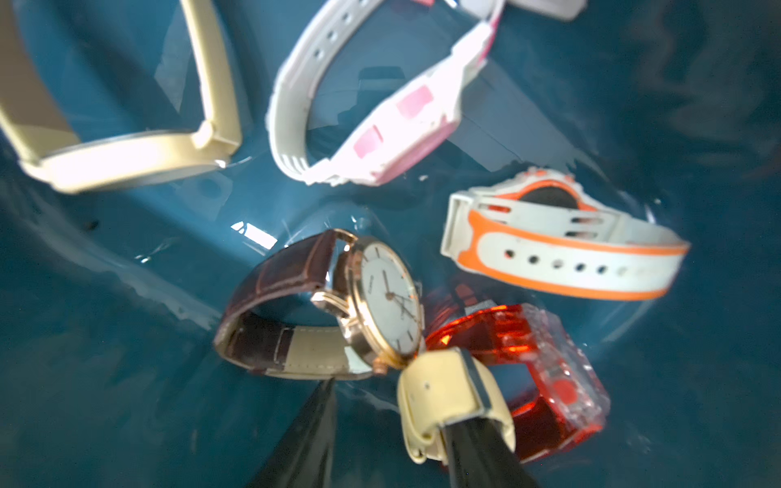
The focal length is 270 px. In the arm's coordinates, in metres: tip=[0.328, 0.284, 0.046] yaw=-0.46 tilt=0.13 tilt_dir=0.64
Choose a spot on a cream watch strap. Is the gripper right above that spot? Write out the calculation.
Cream watch strap: at (443, 388)
Going straight down, the gripper lands at: (384, 340)
Offset right in the image ≈ 0.013 m
Offset up in the image ≈ 0.024 m, after correcting for the viewing angle (in raw pixels, the point is below the landing spot)
Image right, in the arm's axes = (cos(yaw), sin(yaw)) = (cos(-0.46), sin(-0.46)) = (0.896, -0.444)
Image up, in the arm's axes = (-sin(yaw), cos(yaw)) = (0.444, 0.896)
Move = offset right · image right + offset up · image up = 0.013 · (0.896, -0.444) + 0.024 · (0.444, 0.896) = (0.022, 0.016) m
Target = tip + move = (0.328, 0.284) + (0.022, 0.016) = (0.350, 0.300) m
Distance to move = √(0.022² + 0.016²) = 0.027 m
Lined up (within 0.02 m)? 0.027 ≥ 0.02, so no
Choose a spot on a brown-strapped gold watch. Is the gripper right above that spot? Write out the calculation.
Brown-strapped gold watch: at (337, 304)
Going straight down, the gripper lands at: (384, 340)
Offset right in the image ≈ -0.014 m
Offset up in the image ≈ 0.041 m
Image right, in the arm's axes = (cos(yaw), sin(yaw)) = (cos(-0.46), sin(-0.46)) = (0.896, -0.444)
Image up, in the arm's axes = (-sin(yaw), cos(yaw)) = (0.444, 0.896)
Move = offset right · image right + offset up · image up = -0.014 · (0.896, -0.444) + 0.041 · (0.444, 0.896) = (0.006, 0.043) m
Target = tip + move = (0.328, 0.284) + (0.006, 0.043) = (0.334, 0.327) m
Distance to move = √(0.006² + 0.043²) = 0.043 m
Lined up (within 0.02 m)? 0.043 ≥ 0.02, so no
